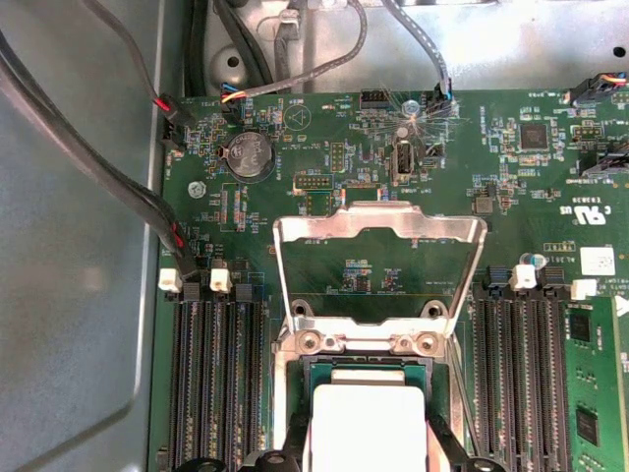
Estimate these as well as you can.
> From the camera, how far is the spot at (x=21, y=291)? I need it in inches.
Close to 4.0 in.
> Range to the spot at (x=145, y=150)? I need it in inches.
Roughly 6.5 in.
> How far away does the spot at (x=115, y=239) sit from the point where this was shot? I need it in inches.
Somewhere near 5.7 in.
> What's the z-distance of the spot at (x=402, y=171) from the camera? I need it in inches.
I'd say 6.2 in.
> ok so the spot at (x=25, y=353) and the spot at (x=210, y=228), which one is further away from the camera in this shot
The spot at (x=210, y=228) is more distant.
> How far back from the lens is the spot at (x=77, y=422)? I need it in inches.
Estimated at 4.8 in.
> Kindly provide the distance between the spot at (x=77, y=422) and the spot at (x=145, y=150). I need it in inches.
That's roughly 4.1 in.
